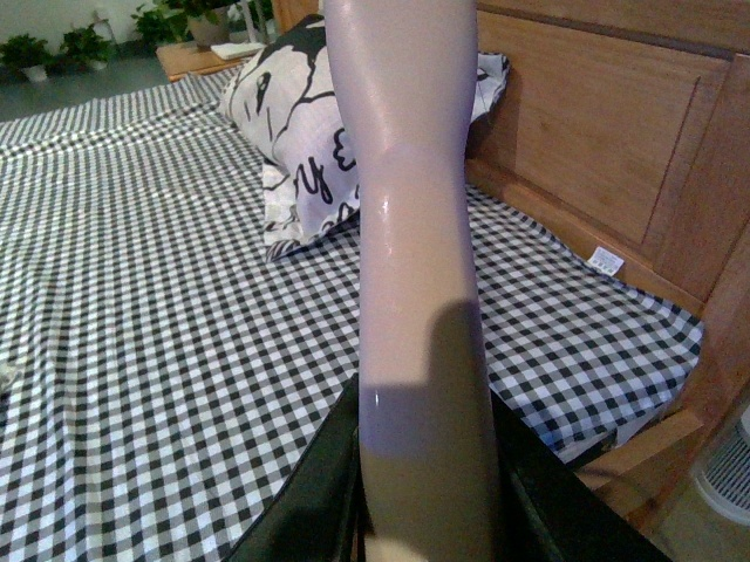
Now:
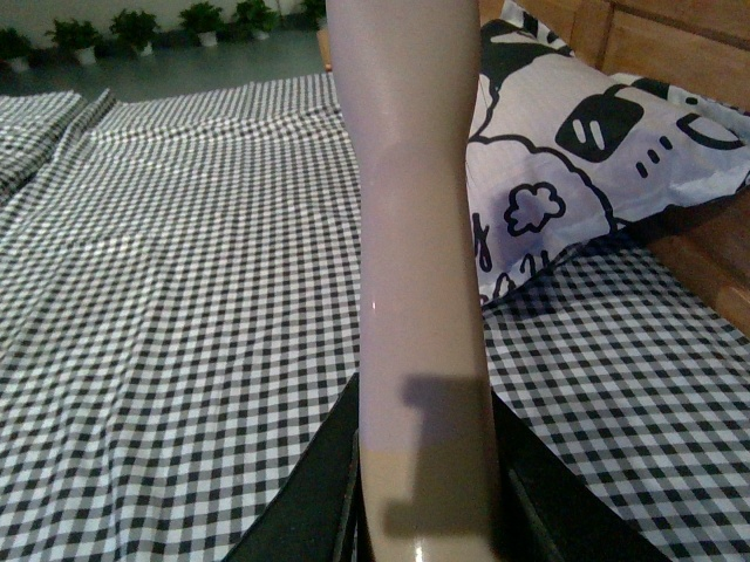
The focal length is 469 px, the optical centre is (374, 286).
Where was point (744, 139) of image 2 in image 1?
[489, 72]
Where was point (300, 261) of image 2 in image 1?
[170, 233]
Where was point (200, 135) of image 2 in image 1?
[47, 149]
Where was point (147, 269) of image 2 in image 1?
[13, 267]
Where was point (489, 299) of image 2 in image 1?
[334, 223]
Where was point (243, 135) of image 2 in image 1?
[94, 144]
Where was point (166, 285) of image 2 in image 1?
[38, 278]
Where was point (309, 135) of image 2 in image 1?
[163, 135]
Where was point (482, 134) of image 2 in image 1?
[306, 96]
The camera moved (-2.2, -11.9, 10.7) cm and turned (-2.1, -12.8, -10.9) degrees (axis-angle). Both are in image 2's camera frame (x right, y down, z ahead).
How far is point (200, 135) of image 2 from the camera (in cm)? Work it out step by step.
Match in image 1: (47, 149)
Lens distortion: small
Without the rotation = (47, 149) rotated by (2.1, 12.8, 10.9) degrees = (209, 102)
Disparity in y = 102 - 135 = -33 px
Pixels from centre = 102 - 286 = -184 px
Depth = (focal length × move down - pixels from centre × move ahead) / disparity = (469 × (-11.9) - (-184) × 10.7) / (-33) = (-5581.1 - (-1968.8)) / (-33) = -3612.3 / (-33) = 109.5 cm
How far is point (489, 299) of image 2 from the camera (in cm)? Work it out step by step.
Match in image 1: (334, 223)
Lens distortion: small
Without the rotation = (334, 223) rotated by (2.1, 12.8, 10.9) degrees = (453, 208)
Disparity in y = 208 - 299 = -91 px
Pixels from centre = 208 - 286 = -78 px
Depth = (focal length × move down - pixels from centre × move ahead) / disparity = (469 × (-11.9) - (-78) × 10.7) / (-91) = (-5581.1 - (-834.6)) / (-91) = -4746.5 / (-91) = 52.2 cm
